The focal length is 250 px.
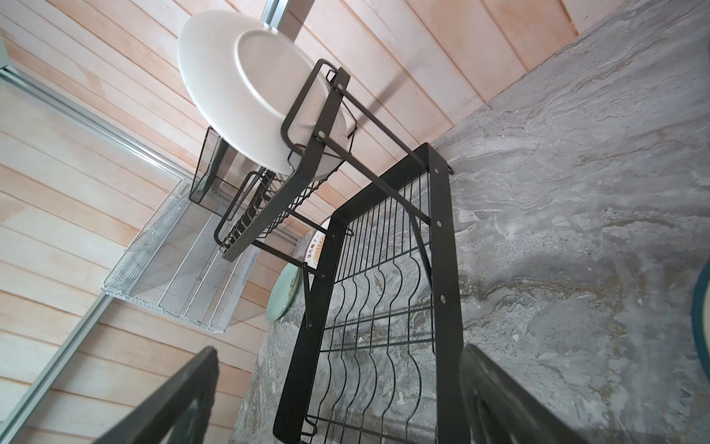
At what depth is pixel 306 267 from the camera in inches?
19.52

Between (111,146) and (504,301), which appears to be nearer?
(504,301)

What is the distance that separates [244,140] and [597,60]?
16.99 inches

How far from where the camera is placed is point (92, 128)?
2.482ft

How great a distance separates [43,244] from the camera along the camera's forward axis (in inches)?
24.76

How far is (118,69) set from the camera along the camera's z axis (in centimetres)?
62.5

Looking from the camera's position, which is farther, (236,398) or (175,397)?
(236,398)

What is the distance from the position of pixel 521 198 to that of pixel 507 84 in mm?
249

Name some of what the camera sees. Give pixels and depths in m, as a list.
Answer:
- black dish rack (384,269): 0.457 m

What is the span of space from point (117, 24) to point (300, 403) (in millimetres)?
810

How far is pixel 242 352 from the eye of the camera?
0.80m

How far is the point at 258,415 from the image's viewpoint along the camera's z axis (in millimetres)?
580

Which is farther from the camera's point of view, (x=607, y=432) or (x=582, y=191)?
(x=582, y=191)

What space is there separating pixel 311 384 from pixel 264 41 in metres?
0.47

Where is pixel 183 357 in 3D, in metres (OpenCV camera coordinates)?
(-0.441, 0.375, 0.713)

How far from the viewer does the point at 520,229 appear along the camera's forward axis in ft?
0.94

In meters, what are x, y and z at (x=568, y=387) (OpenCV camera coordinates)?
(0.184, 0.126, 0.197)

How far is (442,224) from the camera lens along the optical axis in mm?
326
